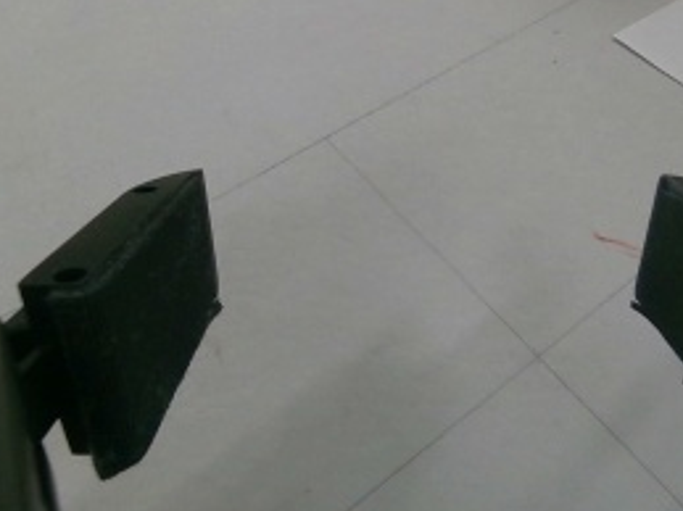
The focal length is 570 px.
Next: depth of the spot at pixel x=188, y=130 minus depth of the spot at pixel x=278, y=493. Measure in mm. Use a full sentence. Answer: Relative to the camera, the spot at pixel x=188, y=130 is deeper than the spot at pixel x=278, y=493 by 62 millimetres.
delta depth the spot at pixel x=578, y=72 vs the spot at pixel x=523, y=367 (mm)? Use a full sentence. Answer: Along the depth axis, the spot at pixel x=578, y=72 lies beyond the spot at pixel x=523, y=367 by 53 millimetres.
Which would the camera see as farther away: the spot at pixel x=536, y=27 or the spot at pixel x=621, y=317? Use a full sentence. Answer: Between the spot at pixel x=536, y=27 and the spot at pixel x=621, y=317, the greater distance from the camera belongs to the spot at pixel x=536, y=27.
What's the camera's distance to the spot at pixel x=383, y=362 (mm)? Use a full sentence. Answer: The range from the camera to the spot at pixel x=383, y=362 is 138 millimetres.
Report the point-to-point distance between the spot at pixel x=578, y=72 and the spot at pixel x=523, y=367. Measure in mm. Use a full sentence. Answer: A string stretched from the spot at pixel x=578, y=72 to the spot at pixel x=523, y=367 would measure 109 millimetres.
What's the length of the vector from the spot at pixel x=383, y=362 to the spot at pixel x=536, y=27 (mm)? Use a full sentence. Answer: From the spot at pixel x=383, y=362 to the spot at pixel x=536, y=27 it is 139 millimetres.
In the actual world, the spot at pixel x=278, y=493 is how far from the spot at pixel x=188, y=130 (mm)? Use a full sentence. Answer: As the crow flies, the spot at pixel x=278, y=493 to the spot at pixel x=188, y=130 is 115 millimetres.
